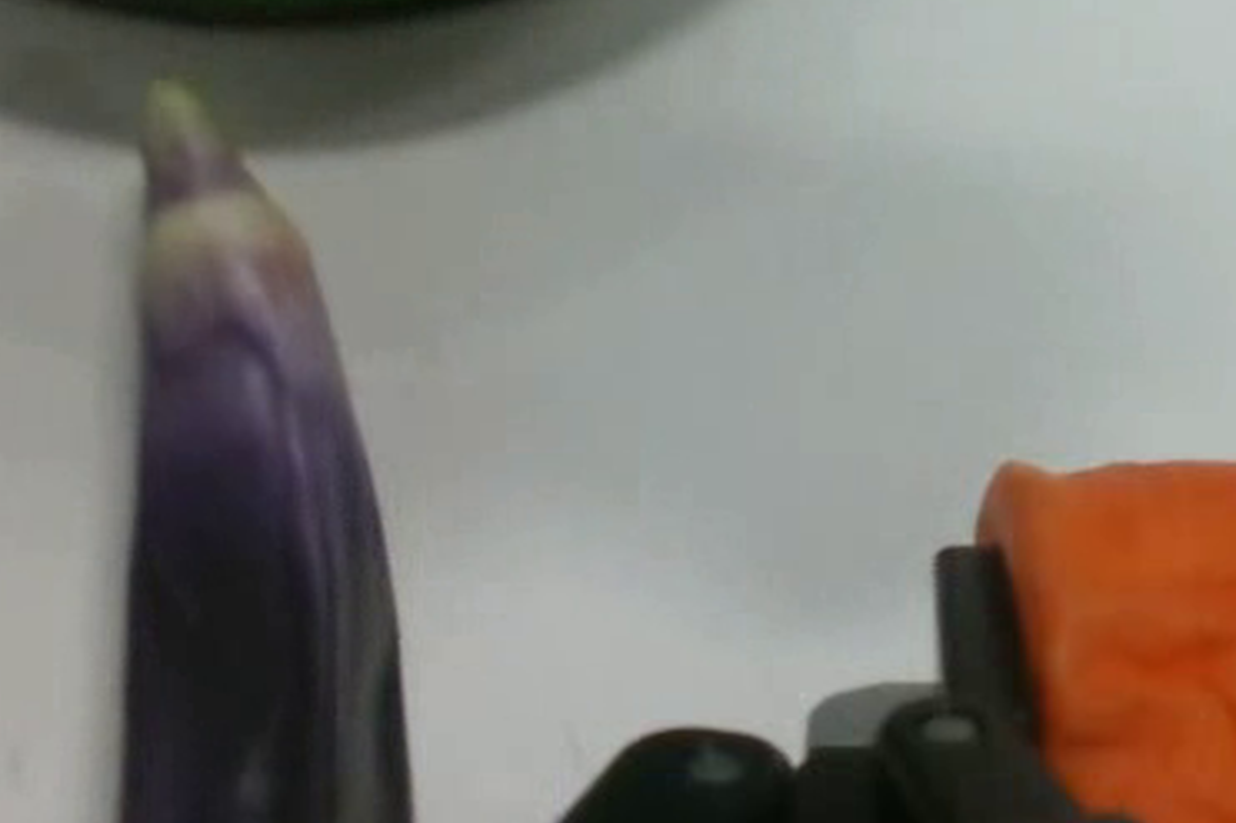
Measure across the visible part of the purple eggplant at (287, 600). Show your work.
Actual span ≈ 3.5 cm
Edge pixels: (127, 591), (396, 607)
Span in pixels = √((396 - 127)² + (607 - 591)²) = 269 px
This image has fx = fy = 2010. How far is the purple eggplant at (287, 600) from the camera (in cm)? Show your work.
Depth = focal length · actual span / span in pixels = 2010 · 3.5 / 269 = 26.2 cm
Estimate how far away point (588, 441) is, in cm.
29.0
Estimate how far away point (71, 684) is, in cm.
27.8
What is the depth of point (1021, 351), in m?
0.30
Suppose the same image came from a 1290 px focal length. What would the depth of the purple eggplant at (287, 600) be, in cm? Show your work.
Depth = focal length · actual span / span in pixels = 1290 · 3.5 / 269 = 16.8 cm
